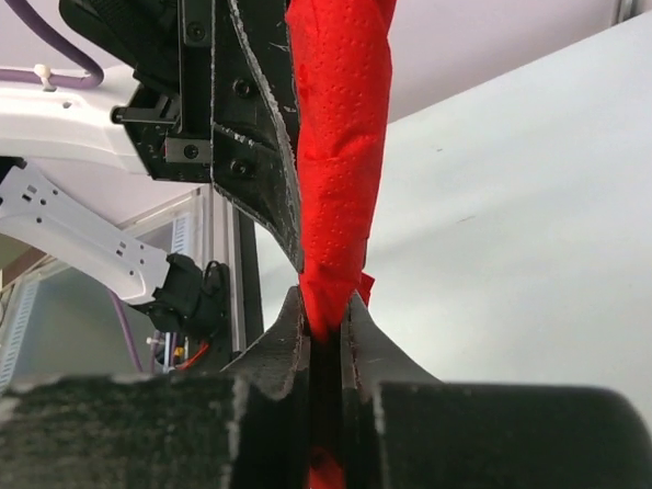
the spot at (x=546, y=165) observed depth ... 58 cm
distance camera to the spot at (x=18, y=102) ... 29 cm
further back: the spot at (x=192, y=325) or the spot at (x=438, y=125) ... the spot at (x=438, y=125)
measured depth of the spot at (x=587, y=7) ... 69 cm
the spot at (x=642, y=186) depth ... 51 cm
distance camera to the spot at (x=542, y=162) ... 58 cm
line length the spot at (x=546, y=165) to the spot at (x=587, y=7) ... 33 cm
